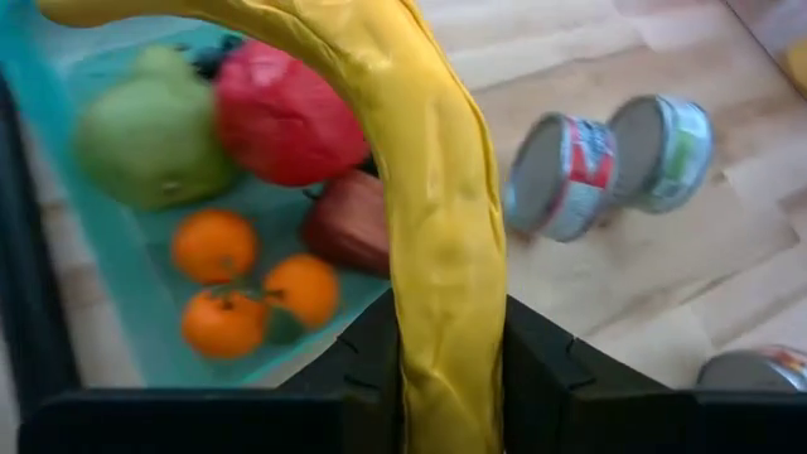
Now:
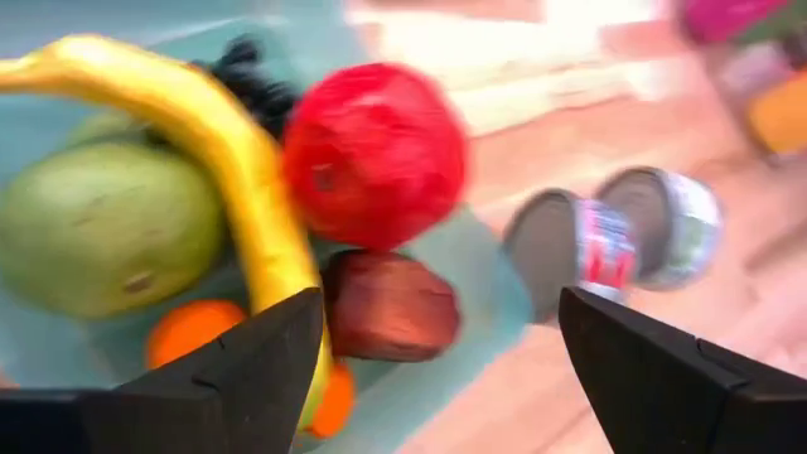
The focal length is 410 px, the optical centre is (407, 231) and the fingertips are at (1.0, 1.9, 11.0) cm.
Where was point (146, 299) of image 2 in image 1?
[182, 200]
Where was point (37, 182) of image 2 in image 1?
[100, 111]
